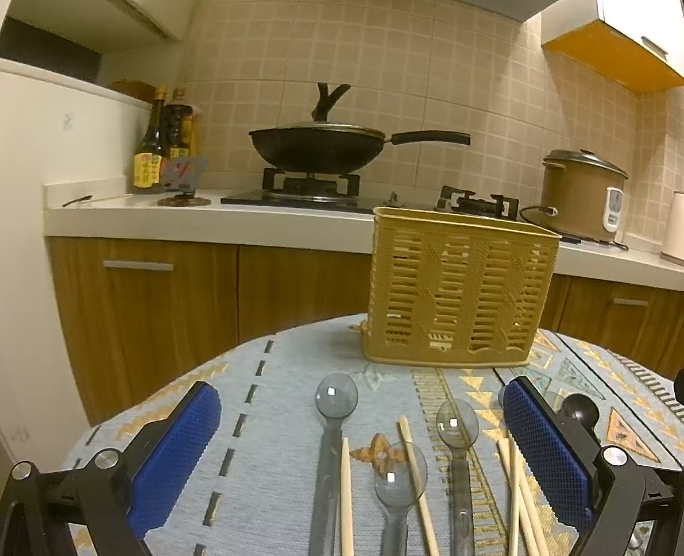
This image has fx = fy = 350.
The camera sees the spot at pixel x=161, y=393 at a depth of 26 cm.
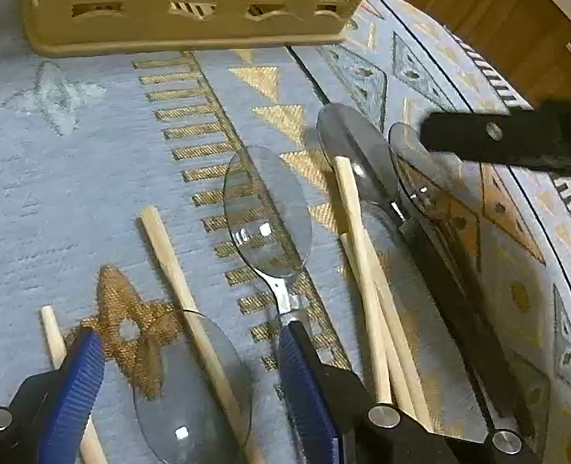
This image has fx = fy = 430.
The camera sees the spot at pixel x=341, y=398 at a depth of 9 cm.
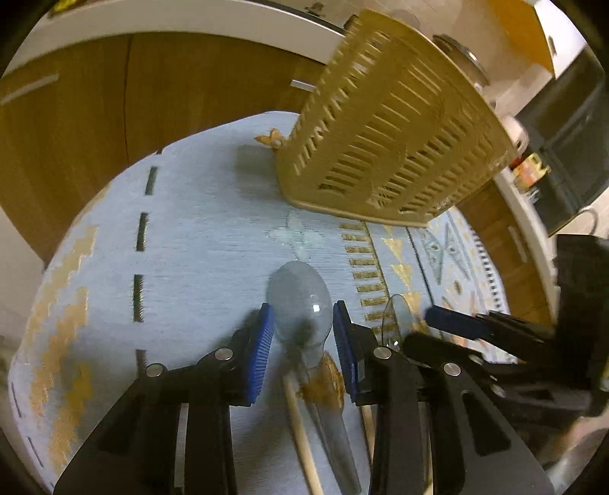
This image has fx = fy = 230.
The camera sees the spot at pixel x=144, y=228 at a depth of 12 cm.
